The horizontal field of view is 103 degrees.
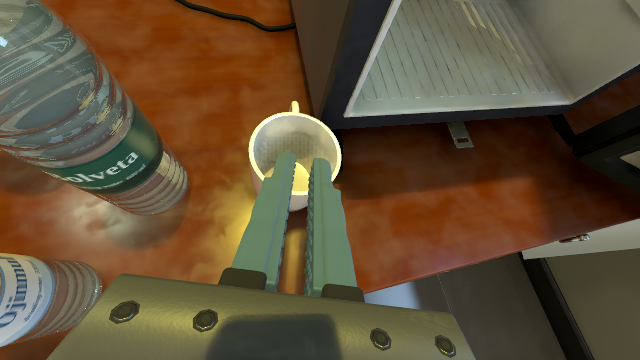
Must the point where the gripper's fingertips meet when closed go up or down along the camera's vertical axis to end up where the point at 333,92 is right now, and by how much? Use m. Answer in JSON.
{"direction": "up", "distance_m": 0.074}

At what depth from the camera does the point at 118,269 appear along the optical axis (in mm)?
238

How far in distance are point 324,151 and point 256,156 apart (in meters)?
0.07

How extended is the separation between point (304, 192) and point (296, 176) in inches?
3.54

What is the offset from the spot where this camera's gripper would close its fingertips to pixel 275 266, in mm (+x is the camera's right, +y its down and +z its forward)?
(-3, 36, -87)

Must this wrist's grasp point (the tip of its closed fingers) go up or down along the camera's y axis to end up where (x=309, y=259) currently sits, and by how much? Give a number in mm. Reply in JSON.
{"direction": "down", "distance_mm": 37}

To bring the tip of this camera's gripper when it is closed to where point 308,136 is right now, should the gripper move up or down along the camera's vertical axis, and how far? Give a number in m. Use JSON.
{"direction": "up", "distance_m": 0.036}

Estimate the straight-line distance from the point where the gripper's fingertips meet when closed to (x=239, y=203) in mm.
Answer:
139

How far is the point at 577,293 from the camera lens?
975 millimetres

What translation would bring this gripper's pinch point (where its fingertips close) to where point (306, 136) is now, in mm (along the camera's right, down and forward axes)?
(-3, -36, 94)

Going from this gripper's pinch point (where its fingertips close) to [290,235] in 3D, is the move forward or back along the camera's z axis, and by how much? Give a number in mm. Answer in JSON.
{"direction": "forward", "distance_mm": 108}

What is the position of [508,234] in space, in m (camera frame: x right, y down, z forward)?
(0.237, 0.069, 0.323)

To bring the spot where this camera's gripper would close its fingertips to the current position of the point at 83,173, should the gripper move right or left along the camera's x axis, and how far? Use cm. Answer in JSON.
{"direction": "left", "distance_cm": 13.0}

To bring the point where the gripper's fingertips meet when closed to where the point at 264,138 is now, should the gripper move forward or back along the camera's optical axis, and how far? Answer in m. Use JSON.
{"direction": "forward", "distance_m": 0.077}

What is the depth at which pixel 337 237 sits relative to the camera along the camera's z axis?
0.322 feet

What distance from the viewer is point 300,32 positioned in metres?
0.33

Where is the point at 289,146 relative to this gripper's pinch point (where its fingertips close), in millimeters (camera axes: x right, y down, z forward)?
(-22, -28, 115)

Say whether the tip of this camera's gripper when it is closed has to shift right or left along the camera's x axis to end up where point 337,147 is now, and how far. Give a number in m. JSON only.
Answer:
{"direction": "right", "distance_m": 0.027}

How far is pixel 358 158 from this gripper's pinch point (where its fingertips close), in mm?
170

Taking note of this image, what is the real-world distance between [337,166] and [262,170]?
99mm
